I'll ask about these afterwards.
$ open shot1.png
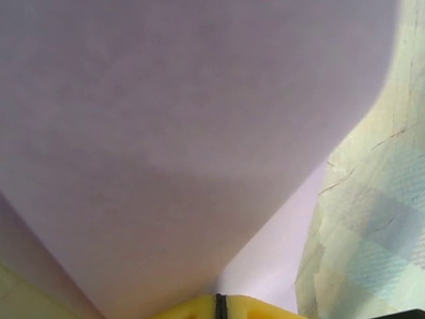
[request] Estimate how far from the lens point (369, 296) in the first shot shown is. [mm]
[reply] 212 mm
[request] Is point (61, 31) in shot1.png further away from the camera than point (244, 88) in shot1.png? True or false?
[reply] False
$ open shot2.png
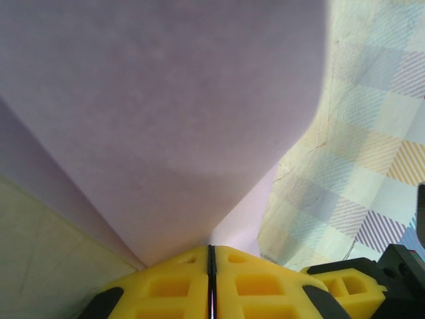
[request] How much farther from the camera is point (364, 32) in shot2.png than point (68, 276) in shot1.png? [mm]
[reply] 65 mm
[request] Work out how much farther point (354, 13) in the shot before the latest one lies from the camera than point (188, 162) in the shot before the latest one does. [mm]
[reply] 21 mm
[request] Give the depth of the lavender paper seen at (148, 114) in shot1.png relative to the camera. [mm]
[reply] 59 mm
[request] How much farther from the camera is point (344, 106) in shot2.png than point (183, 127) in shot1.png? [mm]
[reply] 82 mm
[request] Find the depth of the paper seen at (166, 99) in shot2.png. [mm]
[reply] 55 mm
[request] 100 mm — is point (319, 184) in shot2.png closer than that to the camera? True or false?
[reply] False
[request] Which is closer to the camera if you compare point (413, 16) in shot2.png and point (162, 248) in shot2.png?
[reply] Point (162, 248) in shot2.png
